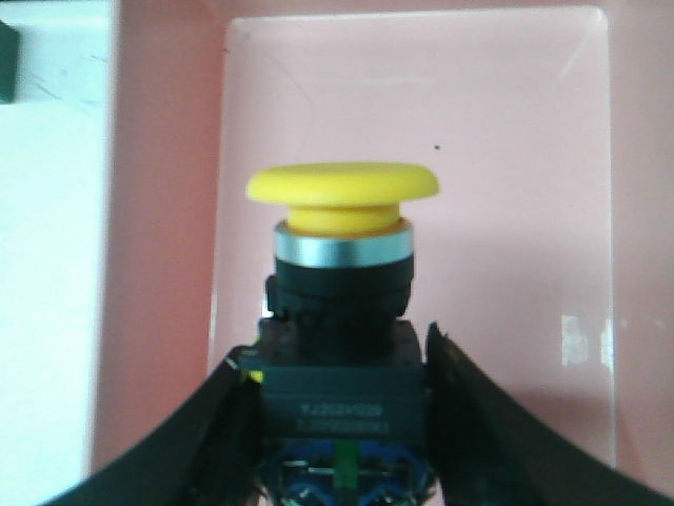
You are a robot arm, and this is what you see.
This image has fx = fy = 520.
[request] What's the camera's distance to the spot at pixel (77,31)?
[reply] 33.8 cm.
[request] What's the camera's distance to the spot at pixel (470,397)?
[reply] 8.6 cm.
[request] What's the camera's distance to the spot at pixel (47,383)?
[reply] 31.6 cm.
